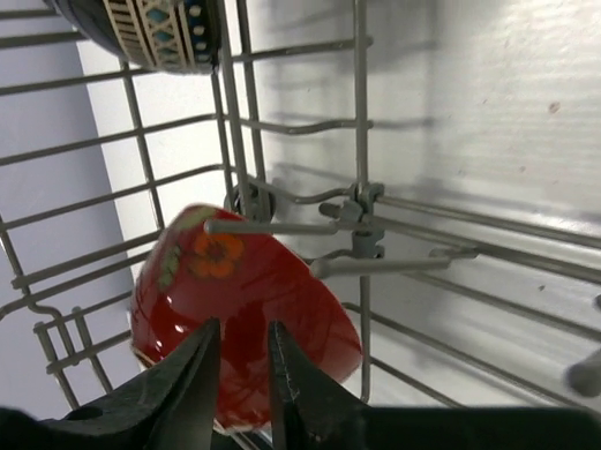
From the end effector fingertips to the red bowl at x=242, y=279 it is 27 mm.
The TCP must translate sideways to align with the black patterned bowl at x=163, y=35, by 26 mm to the left.
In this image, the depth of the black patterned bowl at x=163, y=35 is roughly 147 mm.
